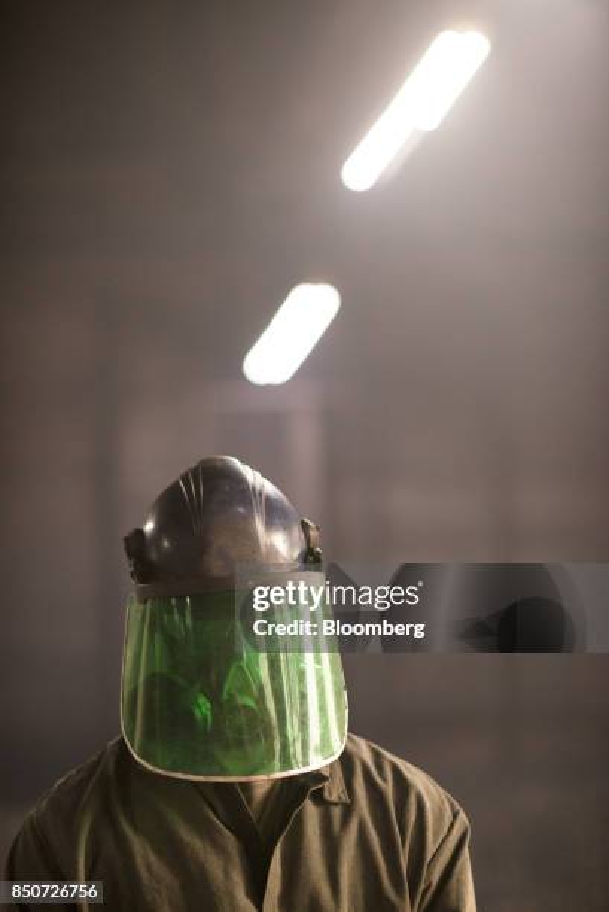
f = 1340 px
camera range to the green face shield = 1.61 m
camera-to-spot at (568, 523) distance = 2.08 m
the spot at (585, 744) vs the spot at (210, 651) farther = the spot at (585, 744)
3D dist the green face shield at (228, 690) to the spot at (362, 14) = 1.11 m
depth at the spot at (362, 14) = 2.11 m
